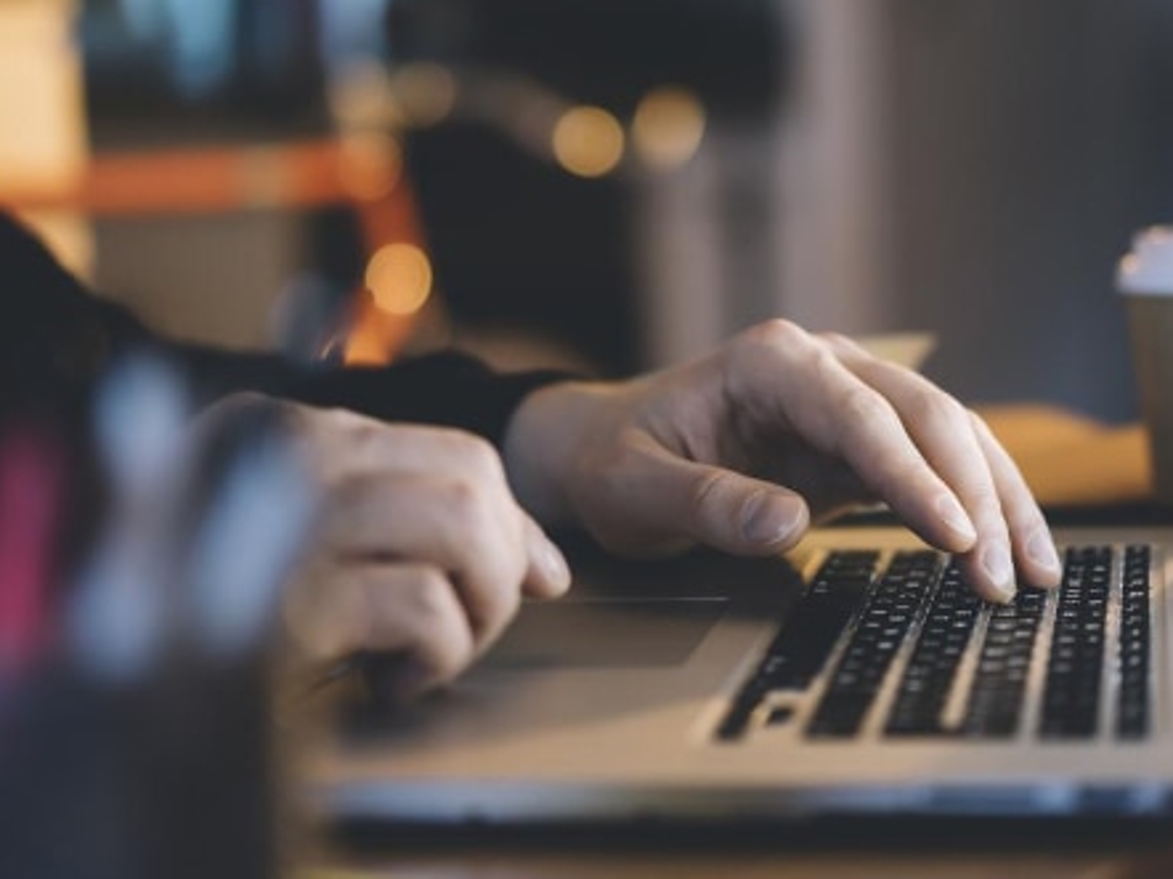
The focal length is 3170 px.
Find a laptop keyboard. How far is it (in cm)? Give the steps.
Pixel: (956, 651)
Edge pixels: (744, 683), (1147, 641)
Apparent size = √((1147 - 744)² + (683 - 641)²) = 405 px
Real size ≈ 10.9 cm
Depth = focal length × real size / apparent size = 3170 × 10.9 / 405 = 85.3 cm
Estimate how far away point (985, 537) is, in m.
0.929
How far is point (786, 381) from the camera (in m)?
1.001
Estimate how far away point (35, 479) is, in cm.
59.8
